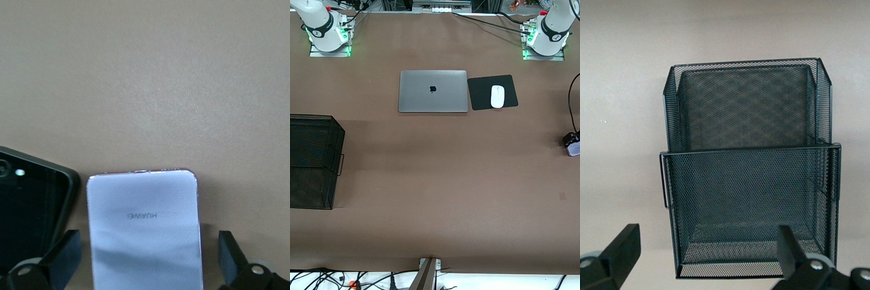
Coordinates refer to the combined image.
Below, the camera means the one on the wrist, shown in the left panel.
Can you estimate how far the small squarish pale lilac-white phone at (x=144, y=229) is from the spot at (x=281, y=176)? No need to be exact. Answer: 10 cm.
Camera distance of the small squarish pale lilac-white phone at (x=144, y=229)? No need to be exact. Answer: 14 cm.
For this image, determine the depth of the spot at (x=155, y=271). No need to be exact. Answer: 14 cm.
